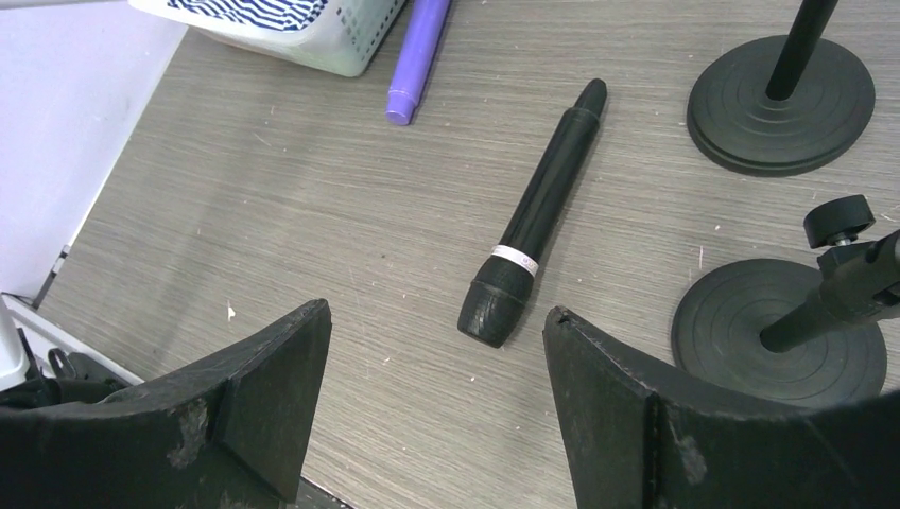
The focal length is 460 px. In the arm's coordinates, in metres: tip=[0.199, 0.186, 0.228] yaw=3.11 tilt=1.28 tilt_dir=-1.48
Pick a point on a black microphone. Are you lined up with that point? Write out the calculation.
Black microphone: pixel (501, 285)
Going straight down, the gripper lands at: (550, 385)
Error right in the image: about -0.022 m
Error up in the image: about 0.065 m
Image right, in the arm's axes = (cos(yaw), sin(yaw)) = (cos(3.11), sin(3.11)) = (-1.000, 0.032)
Image up, in the arm's axes = (-sin(yaw), cos(yaw)) = (-0.032, -1.000)
Move = error right * image right + error up * image up = -0.022 * (-1.000, 0.032) + 0.065 * (-0.032, -1.000) = (0.020, -0.066) m
Goal = tip + move = (0.199, 0.186) + (0.020, -0.066) = (0.219, 0.120) m
Length of the move = sqrt(0.020^2 + (-0.066)^2) = 0.069 m
Lined up (within 0.02 m)? 0.069 >= 0.02, so no
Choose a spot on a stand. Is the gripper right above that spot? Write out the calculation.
Stand: pixel (782, 95)
Going straight down, the gripper lands at: (550, 385)
Error right in the image: about 0.180 m
Error up in the image: about 0.183 m
Image right, in the arm's axes = (cos(yaw), sin(yaw)) = (cos(3.11), sin(3.11)) = (-1.000, 0.032)
Image up, in the arm's axes = (-sin(yaw), cos(yaw)) = (-0.032, -1.000)
Move = error right * image right + error up * image up = 0.180 * (-1.000, 0.032) + 0.183 * (-0.032, -1.000) = (-0.186, -0.177) m
Goal = tip + move = (0.199, 0.186) + (-0.186, -0.177) = (0.013, 0.009) m
Length of the move = sqrt((-0.186)^2 + (-0.177)^2) = 0.257 m
Lined up (within 0.02 m)? 0.257 >= 0.02, so no
